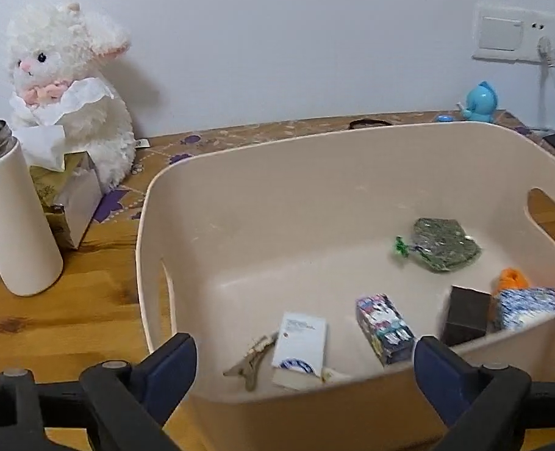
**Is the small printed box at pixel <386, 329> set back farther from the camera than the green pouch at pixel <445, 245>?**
No.

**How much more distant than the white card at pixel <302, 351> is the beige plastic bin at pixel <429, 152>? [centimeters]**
Around 8.2 cm.

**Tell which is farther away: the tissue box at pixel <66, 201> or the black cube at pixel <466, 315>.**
The tissue box.

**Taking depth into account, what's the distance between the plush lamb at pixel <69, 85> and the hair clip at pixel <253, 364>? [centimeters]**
Around 35.8 cm.

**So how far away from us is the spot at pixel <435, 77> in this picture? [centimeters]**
Around 63.0 cm.

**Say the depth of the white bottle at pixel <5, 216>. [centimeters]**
Around 32.5 cm.

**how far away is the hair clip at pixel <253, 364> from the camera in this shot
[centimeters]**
Around 29.9 cm.

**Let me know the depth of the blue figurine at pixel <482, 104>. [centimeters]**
Around 57.0 cm.

